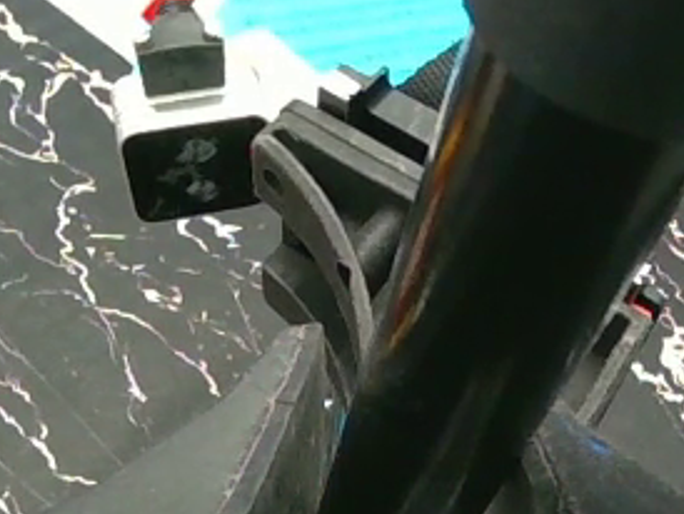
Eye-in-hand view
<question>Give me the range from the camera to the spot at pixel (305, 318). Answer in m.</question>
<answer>Approx. 0.265 metres.</answer>
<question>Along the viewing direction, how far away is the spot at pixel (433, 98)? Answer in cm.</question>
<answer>Approx. 27.7 centimetres.</answer>
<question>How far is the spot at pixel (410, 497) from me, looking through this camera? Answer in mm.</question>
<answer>Approx. 107 millimetres.</answer>
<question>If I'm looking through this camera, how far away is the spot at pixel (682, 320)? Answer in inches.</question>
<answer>Approx. 21.4 inches.</answer>
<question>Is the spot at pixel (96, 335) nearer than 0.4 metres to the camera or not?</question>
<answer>Nope.</answer>
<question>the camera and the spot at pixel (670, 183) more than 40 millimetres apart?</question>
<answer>Yep.</answer>
